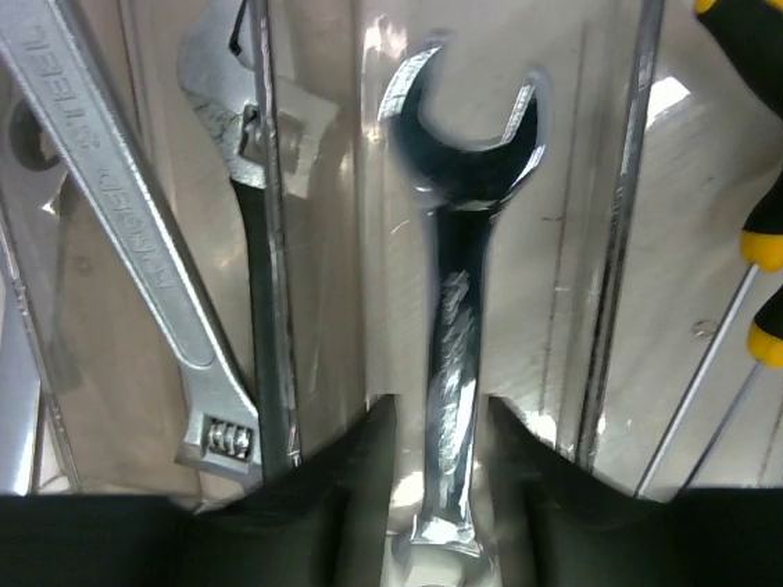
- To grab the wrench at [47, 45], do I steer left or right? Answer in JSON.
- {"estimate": "left"}
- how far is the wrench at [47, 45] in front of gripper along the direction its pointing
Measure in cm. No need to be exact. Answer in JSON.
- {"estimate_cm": 5}
